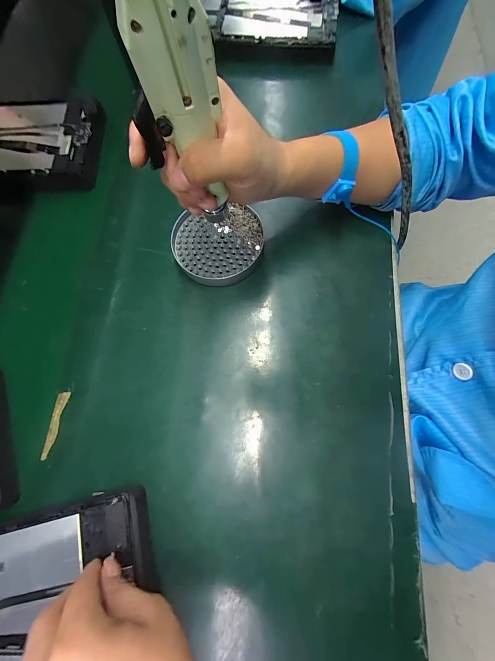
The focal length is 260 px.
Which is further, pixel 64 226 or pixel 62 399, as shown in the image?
pixel 64 226

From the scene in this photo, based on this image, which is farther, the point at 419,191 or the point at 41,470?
the point at 419,191

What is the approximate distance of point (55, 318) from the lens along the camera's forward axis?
0.318m

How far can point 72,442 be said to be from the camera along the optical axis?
27.7 cm

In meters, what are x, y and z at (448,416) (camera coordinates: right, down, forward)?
(0.233, 0.099, 0.296)

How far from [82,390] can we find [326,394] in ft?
0.901

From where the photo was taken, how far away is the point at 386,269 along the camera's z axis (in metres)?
0.319

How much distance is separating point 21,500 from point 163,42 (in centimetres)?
39.0

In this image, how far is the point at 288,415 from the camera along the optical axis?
0.278 metres

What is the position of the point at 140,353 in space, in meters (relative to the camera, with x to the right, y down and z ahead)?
(-0.124, 0.028, 0.299)

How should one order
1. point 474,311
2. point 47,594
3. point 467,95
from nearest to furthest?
point 47,594, point 467,95, point 474,311

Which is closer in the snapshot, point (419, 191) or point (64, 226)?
point (419, 191)

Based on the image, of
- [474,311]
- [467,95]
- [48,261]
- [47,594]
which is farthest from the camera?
[48,261]

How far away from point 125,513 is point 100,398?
11.9 cm

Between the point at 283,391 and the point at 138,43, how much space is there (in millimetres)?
276

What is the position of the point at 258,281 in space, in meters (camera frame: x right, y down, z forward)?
(0.013, -0.062, 0.324)

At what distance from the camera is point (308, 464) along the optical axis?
0.263 meters

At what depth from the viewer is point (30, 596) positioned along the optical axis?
221 mm

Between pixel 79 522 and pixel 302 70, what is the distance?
0.669m

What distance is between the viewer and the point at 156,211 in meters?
0.341

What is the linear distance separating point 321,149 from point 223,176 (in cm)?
11.9

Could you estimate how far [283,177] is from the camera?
0.231 metres

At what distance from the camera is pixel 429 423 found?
307mm
